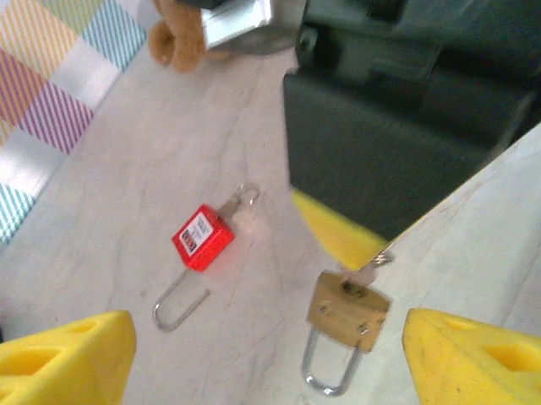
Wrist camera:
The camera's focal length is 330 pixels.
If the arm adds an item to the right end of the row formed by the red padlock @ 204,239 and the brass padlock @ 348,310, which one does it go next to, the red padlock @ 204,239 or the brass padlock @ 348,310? the brass padlock
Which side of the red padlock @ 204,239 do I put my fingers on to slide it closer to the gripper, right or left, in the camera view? left
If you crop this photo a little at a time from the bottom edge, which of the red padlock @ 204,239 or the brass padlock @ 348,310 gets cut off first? the brass padlock
